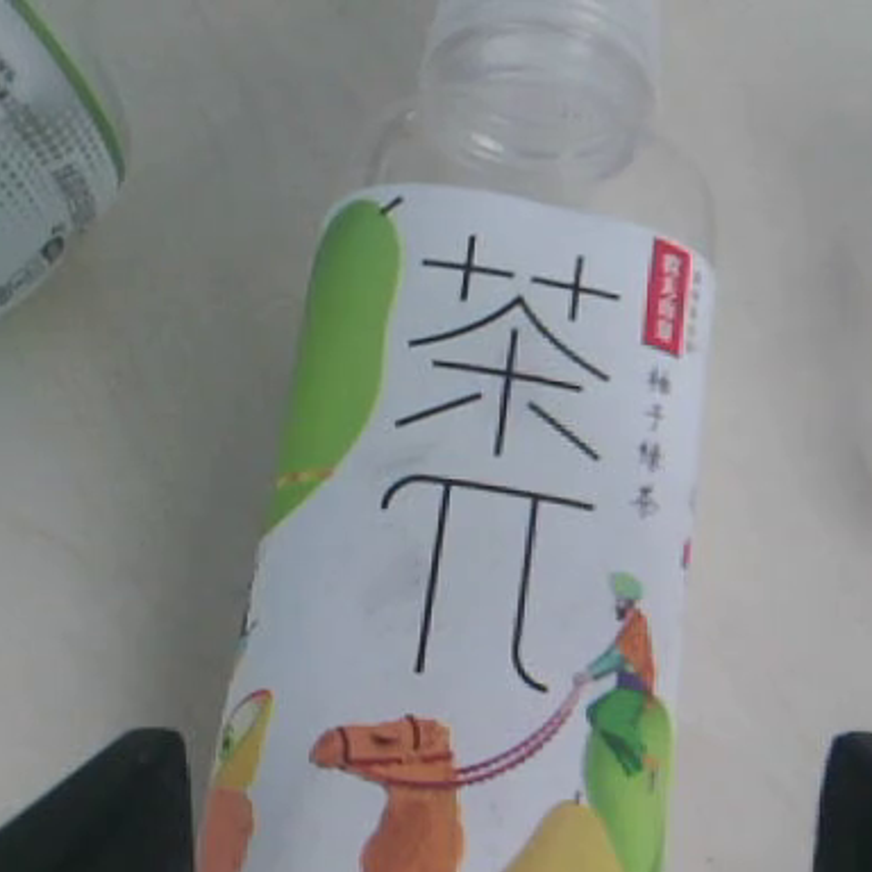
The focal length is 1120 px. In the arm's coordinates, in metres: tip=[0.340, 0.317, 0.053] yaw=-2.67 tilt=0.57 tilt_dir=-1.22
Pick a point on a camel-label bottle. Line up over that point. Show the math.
Camel-label bottle: at (487, 659)
Where the gripper would land: (504, 806)
Gap right in the picture ≈ -0.003 m
Gap up in the picture ≈ 0.017 m
Picture right, in the arm's axes = (cos(yaw), sin(yaw)) = (cos(-2.67), sin(-2.67)) = (-0.891, -0.454)
Picture up, in the arm's axes = (-sin(yaw), cos(yaw)) = (0.454, -0.891)
Move = gap right × picture right + gap up × picture up = -0.003 × (-0.891, -0.454) + 0.017 × (0.454, -0.891) = (0.010, -0.014) m
New position = tip + move = (0.340, 0.317) + (0.010, -0.014) = (0.350, 0.303) m
Distance to move = √(0.010² + (-0.014)²) = 0.017 m
Lined up already (within 0.02 m)? 0.017 < 0.02, so yes
